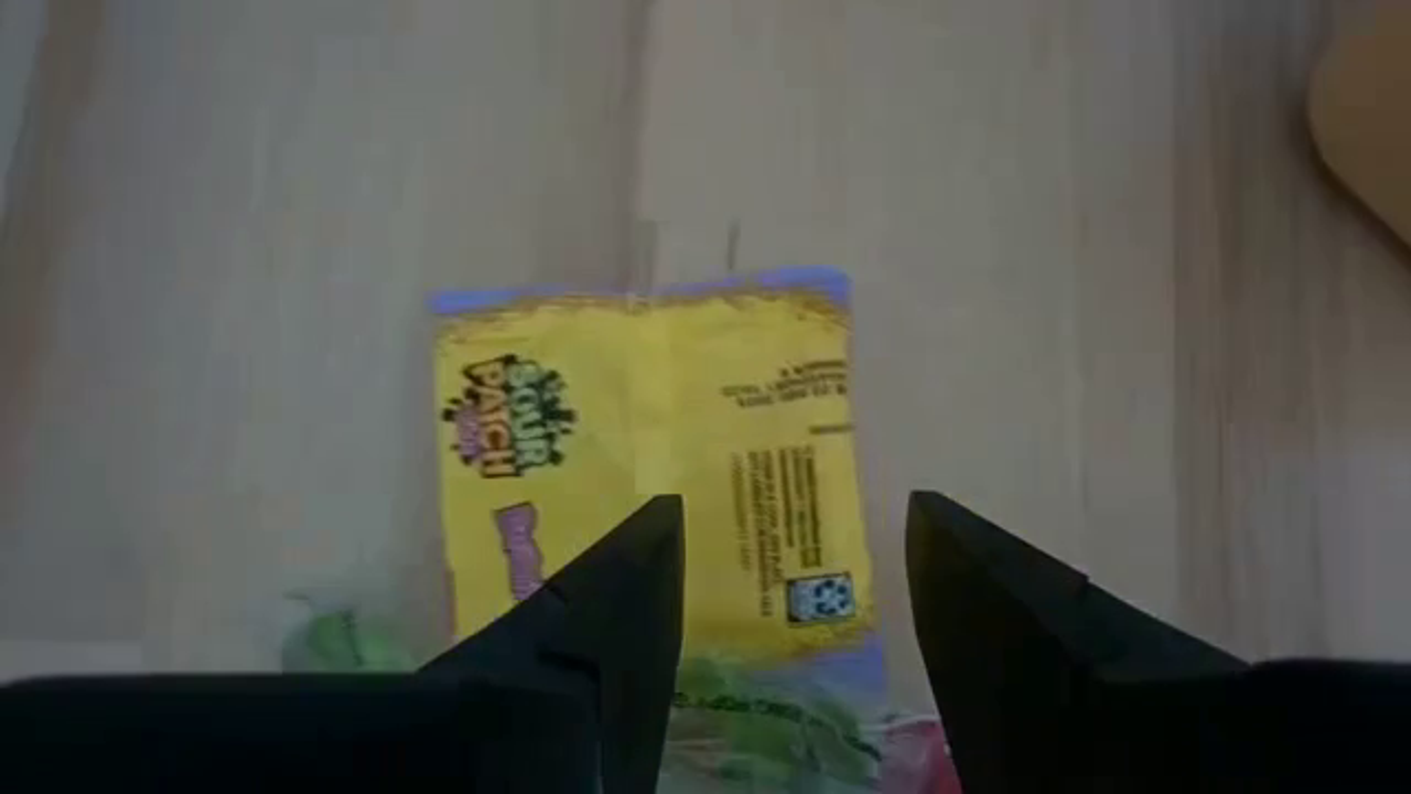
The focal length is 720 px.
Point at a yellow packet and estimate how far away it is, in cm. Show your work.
Position in the image: (620, 398)
Opposite edges: (443, 490), (854, 459)
Apparent span = sqrt((854 - 443)^2 + (490 - 459)^2) = 412 px
Real span ≈ 7.7 cm
Distance from the camera = focal length * real span / apparent span = 720 * 7.7 / 412 = 13.5 cm
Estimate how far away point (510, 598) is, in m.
0.130
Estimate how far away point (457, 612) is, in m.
0.131
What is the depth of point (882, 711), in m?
0.134
